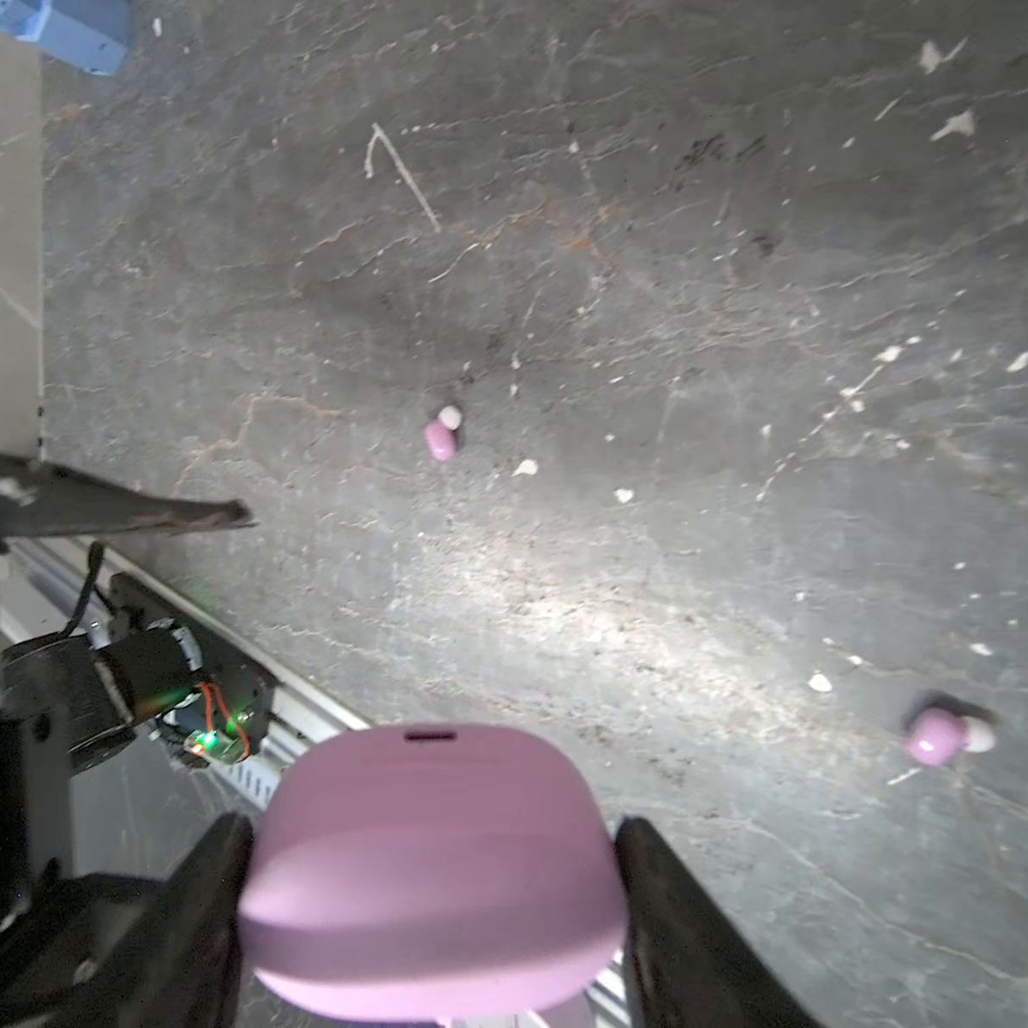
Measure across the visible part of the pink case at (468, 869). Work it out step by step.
Physical size ≈ 5.2 cm
Endpoints: (247, 882), (615, 862)
Size in pixels = √((615 − 247)² + (882 − 862)²) = 369 px
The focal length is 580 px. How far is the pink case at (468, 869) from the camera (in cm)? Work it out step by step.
Distance from the camera = focal length × physical size ÷ size in pixels = 580 × 5.2 ÷ 369 = 8.2 cm
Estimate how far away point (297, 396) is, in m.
0.38
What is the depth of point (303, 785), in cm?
8.8
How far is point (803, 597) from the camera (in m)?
0.25
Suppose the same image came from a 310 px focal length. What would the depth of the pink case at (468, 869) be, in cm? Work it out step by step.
Distance from the camera = focal length × physical size ÷ size in pixels = 310 × 5.2 ÷ 369 = 4.4 cm
